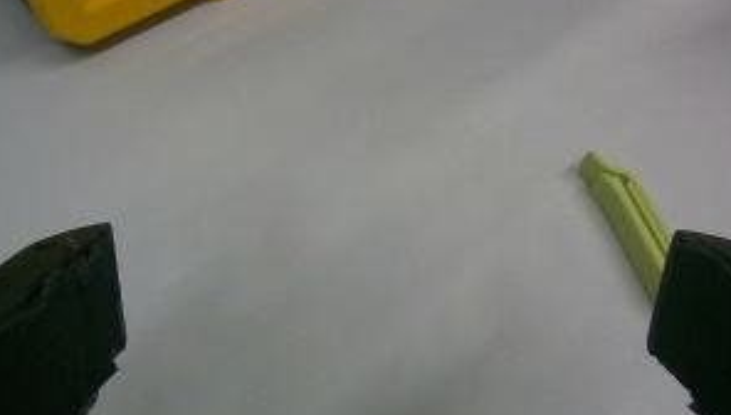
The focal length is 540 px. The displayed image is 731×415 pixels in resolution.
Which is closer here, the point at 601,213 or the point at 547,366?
the point at 547,366

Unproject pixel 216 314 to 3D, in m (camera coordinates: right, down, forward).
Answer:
(-0.050, 0.036, 0.173)

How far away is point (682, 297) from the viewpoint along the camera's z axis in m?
0.085

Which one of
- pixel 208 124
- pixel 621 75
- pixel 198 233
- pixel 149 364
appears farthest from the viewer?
pixel 621 75

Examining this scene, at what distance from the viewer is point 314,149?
0.698 feet

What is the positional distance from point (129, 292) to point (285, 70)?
0.116 metres

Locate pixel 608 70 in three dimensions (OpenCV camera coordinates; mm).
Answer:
(109, -62, 250)

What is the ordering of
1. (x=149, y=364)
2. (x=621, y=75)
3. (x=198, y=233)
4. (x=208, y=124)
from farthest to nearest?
(x=621, y=75) > (x=208, y=124) > (x=198, y=233) > (x=149, y=364)

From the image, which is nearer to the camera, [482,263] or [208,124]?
[482,263]

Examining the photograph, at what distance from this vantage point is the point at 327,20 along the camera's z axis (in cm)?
25.4

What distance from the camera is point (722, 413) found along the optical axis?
79 millimetres

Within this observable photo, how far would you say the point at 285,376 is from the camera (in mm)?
164

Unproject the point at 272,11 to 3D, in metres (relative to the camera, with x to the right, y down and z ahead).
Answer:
(-0.044, -0.093, 0.256)

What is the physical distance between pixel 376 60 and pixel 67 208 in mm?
142

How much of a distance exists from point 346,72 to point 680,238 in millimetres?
174

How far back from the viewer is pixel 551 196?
0.209 meters

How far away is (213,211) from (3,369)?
0.138 m

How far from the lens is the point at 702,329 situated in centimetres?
8.2

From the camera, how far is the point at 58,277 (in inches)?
2.73

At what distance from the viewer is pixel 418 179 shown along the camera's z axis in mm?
209

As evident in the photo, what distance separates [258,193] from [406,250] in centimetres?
5.9

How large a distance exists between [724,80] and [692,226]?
8.7cm
